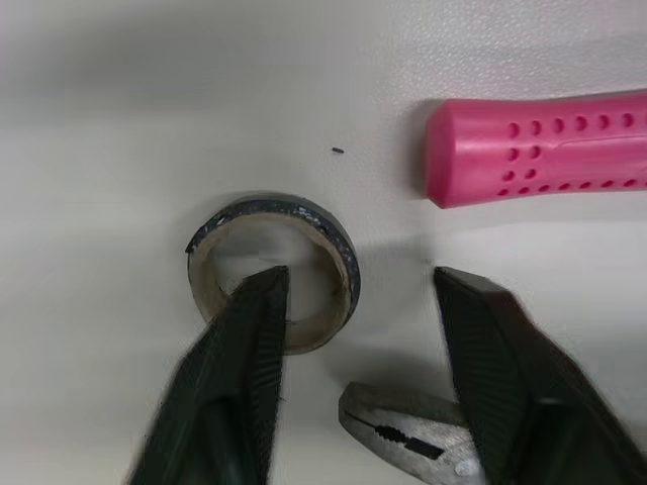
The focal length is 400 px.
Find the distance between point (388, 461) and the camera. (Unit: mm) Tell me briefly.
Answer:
Around 101 millimeters.
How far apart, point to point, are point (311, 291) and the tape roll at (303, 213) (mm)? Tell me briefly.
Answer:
24 millimeters
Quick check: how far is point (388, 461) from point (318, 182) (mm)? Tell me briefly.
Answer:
Roughly 73 millimeters.
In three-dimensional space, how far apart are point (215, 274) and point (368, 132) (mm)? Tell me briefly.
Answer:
Close to 52 millimeters.
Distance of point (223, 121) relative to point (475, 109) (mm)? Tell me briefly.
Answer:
Approximately 52 millimeters.
